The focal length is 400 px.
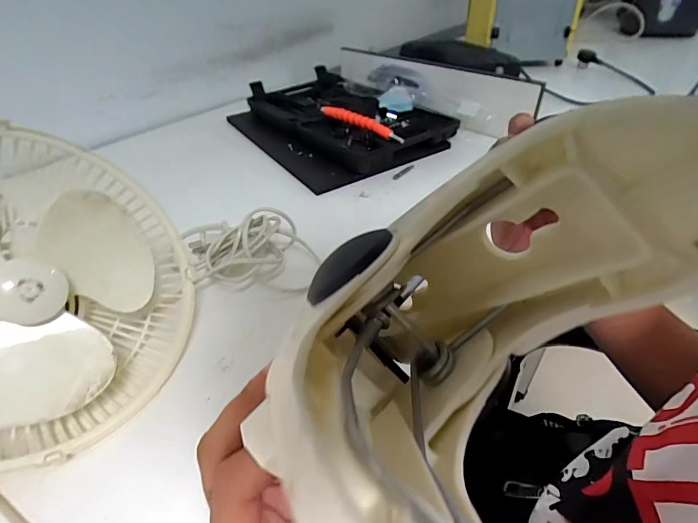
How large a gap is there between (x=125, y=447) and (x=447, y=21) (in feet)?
4.855

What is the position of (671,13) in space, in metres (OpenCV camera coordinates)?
(0.829, -0.638, 1.036)

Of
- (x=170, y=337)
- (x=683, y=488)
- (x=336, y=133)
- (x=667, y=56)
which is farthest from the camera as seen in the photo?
(x=667, y=56)

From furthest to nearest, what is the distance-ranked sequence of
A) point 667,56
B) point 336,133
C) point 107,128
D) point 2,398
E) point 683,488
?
point 667,56 > point 107,128 > point 336,133 > point 2,398 > point 683,488

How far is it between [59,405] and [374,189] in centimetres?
41.1

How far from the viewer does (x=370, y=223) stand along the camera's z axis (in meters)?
0.566

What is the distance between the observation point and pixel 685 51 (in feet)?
3.575

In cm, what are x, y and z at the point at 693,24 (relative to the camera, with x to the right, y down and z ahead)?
(89.4, -61.5, 104.9)

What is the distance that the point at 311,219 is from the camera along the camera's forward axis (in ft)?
1.881

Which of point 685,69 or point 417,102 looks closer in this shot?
point 417,102

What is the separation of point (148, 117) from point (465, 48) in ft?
2.177

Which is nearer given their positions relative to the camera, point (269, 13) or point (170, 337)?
point (170, 337)

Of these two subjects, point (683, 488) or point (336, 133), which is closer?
point (683, 488)

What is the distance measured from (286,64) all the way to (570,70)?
0.657m

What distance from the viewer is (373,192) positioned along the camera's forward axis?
0.541 metres

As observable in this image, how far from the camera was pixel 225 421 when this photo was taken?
0.154 meters

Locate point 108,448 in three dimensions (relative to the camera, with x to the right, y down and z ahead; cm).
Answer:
(-17.1, 13.3, 28.7)

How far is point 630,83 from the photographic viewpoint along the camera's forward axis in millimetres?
1012

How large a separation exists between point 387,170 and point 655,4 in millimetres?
1004

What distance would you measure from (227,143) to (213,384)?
1.654ft

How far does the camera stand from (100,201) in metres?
0.293

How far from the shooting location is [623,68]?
38.48 inches

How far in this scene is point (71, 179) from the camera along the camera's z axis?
0.299 metres
